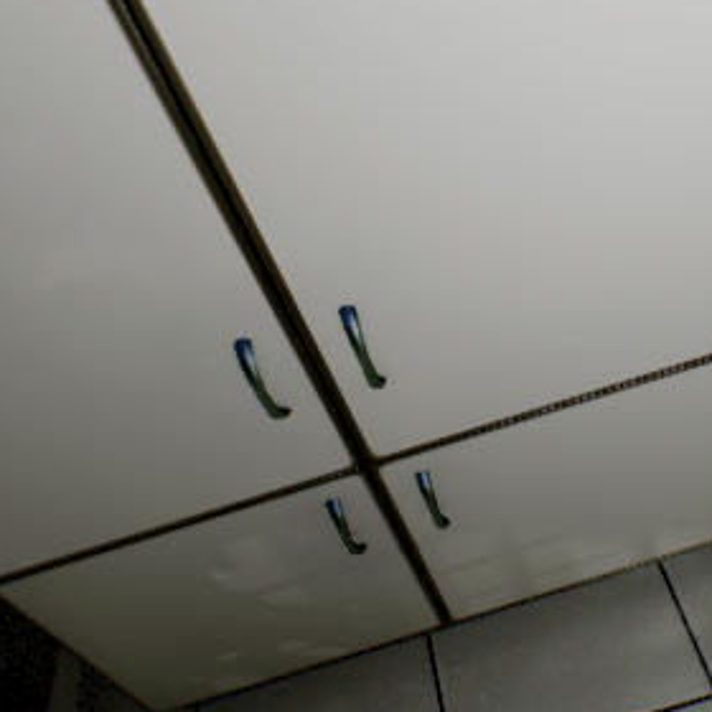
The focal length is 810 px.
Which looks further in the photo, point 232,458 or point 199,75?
point 232,458

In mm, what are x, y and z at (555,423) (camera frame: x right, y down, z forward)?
(308, 101, 1208)

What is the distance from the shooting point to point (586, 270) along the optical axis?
101 cm

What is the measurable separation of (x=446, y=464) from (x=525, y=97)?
599mm

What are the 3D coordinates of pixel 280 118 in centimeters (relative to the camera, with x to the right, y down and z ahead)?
(-7, -24, 83)

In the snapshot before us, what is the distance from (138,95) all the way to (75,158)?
10cm

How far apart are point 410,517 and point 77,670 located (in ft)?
3.28

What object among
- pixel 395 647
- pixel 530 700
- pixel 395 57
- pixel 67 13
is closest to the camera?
pixel 67 13

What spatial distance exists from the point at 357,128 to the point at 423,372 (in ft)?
1.24

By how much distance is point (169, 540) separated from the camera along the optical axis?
129 cm

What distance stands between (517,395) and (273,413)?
0.35 meters

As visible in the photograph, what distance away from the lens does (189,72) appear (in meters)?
0.79

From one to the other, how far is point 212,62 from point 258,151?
0.10 m

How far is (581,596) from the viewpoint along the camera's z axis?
5.37ft

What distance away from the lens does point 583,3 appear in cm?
77

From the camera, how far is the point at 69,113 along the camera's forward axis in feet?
2.66

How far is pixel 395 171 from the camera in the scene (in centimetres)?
89

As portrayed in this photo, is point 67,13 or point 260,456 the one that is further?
point 260,456

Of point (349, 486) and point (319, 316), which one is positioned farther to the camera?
point (349, 486)

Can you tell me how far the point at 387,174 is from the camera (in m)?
0.89

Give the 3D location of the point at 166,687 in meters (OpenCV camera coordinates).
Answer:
(-0.34, 0.62, 1.60)

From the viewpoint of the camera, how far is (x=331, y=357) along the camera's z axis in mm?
1066

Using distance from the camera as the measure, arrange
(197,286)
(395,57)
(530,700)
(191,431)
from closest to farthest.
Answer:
(395,57), (197,286), (191,431), (530,700)
